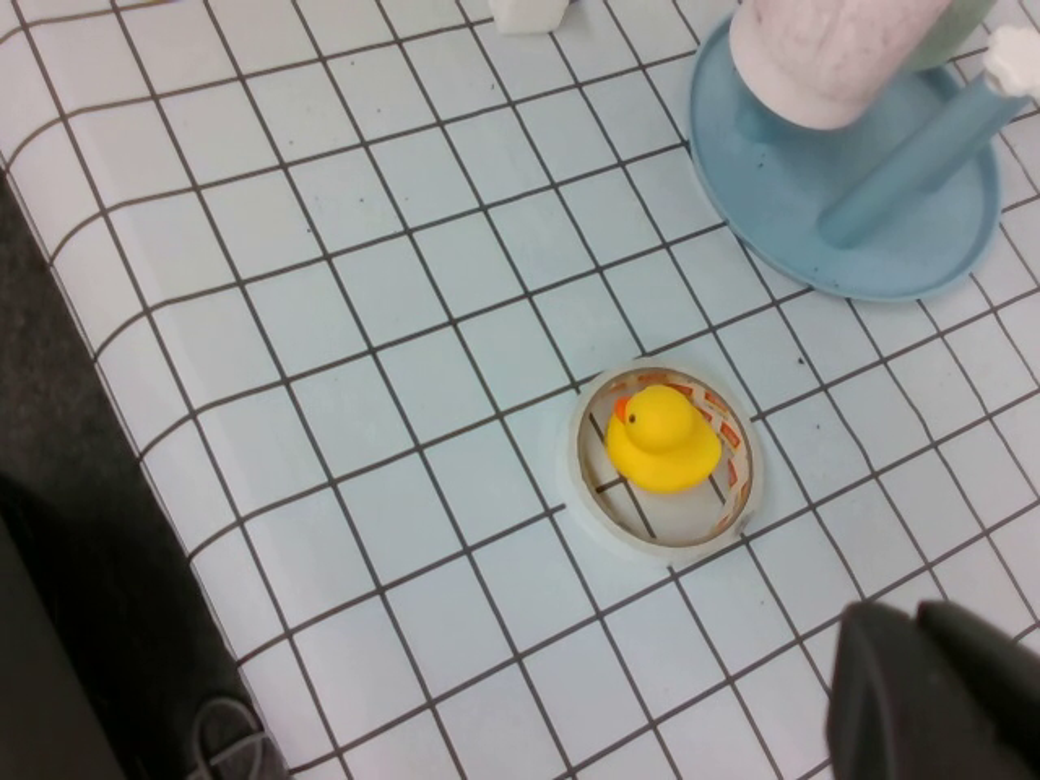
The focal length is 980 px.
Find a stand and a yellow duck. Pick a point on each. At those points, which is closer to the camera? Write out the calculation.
Stand: pixel (762, 197), depth ≈ 50.7 cm
Yellow duck: pixel (660, 441), depth ≈ 41.0 cm
Comparison: 41.0 < 50.7
Closer to the camera: yellow duck
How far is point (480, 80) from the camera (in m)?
0.491
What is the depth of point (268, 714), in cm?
37.5
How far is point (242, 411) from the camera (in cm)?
40.7
